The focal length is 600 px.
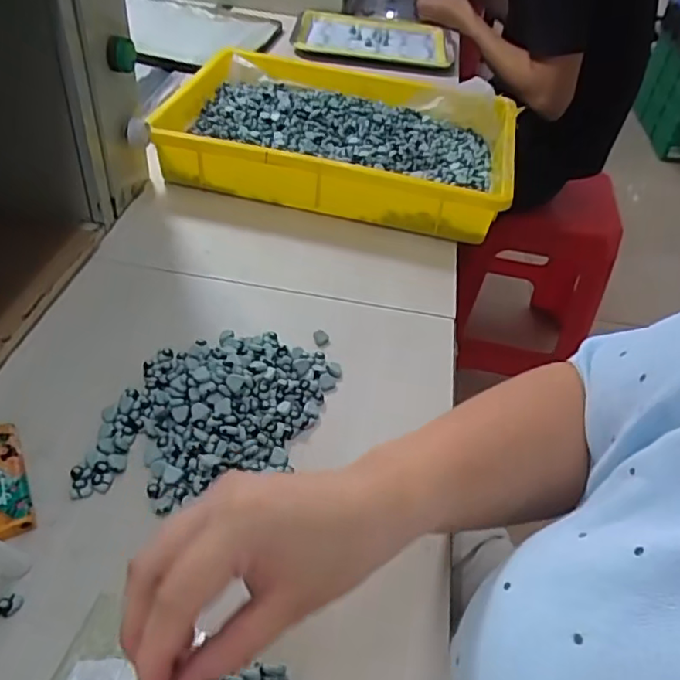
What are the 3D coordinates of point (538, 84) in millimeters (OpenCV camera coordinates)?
(315, -405, 956)

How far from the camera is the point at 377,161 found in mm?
694

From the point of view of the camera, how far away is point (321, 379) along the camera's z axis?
456 mm

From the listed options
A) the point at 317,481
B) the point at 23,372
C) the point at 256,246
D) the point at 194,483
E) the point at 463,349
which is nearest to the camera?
the point at 317,481

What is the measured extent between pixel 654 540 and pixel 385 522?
0.106m

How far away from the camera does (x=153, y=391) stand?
0.431m

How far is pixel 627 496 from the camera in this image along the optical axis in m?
0.260

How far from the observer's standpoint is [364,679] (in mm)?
329

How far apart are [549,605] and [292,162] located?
454 millimetres

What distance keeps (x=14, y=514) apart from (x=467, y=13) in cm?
108.2

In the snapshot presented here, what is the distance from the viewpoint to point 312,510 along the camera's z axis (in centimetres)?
24.4

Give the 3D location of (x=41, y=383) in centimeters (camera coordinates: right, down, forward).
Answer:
(-21.3, 3.1, 43.0)

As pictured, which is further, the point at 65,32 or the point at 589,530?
the point at 65,32

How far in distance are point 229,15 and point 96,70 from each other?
66.9 centimetres

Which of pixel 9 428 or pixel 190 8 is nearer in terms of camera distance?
pixel 9 428

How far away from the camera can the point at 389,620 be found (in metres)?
0.343

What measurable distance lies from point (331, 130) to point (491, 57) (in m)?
0.476

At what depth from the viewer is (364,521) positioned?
0.847ft

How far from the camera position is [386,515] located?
0.267m

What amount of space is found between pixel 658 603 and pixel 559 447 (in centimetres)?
13.0

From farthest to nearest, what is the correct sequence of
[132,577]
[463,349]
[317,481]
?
[463,349] → [317,481] → [132,577]

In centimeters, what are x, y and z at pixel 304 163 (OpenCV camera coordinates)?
(-3.4, -16.9, 57.8)
